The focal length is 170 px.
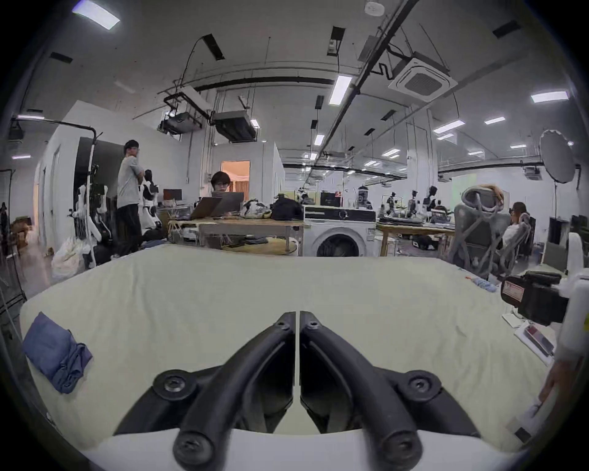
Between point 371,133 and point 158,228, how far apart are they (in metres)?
9.844

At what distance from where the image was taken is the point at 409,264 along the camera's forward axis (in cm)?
85.6

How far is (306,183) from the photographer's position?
808.4 centimetres

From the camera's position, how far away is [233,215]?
4.541ft

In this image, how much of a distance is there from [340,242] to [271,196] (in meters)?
5.114

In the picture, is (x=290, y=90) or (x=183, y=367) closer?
(x=183, y=367)

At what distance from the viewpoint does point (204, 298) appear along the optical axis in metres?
0.465

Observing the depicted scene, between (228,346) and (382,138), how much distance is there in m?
9.246

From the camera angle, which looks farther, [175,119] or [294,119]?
[294,119]

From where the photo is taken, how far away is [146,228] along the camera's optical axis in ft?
8.810

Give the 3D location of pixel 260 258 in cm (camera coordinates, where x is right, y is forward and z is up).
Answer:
(-18.6, 94.2, -12.2)

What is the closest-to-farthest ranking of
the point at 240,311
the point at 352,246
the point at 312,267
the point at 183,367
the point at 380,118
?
the point at 183,367
the point at 240,311
the point at 312,267
the point at 352,246
the point at 380,118

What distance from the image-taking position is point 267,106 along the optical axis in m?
5.886

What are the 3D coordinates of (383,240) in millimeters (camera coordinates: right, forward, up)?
(754, 1369, -41)

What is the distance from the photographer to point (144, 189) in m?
2.459

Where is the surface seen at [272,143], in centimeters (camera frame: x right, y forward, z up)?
(-81.7, 573.4, 337.5)

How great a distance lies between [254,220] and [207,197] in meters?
0.388

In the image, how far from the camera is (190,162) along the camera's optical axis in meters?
4.943

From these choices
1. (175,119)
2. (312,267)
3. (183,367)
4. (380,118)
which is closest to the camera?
(183,367)

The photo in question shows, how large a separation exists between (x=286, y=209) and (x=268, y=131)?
316.85 inches

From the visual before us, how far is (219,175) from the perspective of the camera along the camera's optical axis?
1713 mm

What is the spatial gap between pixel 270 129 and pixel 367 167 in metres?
5.202
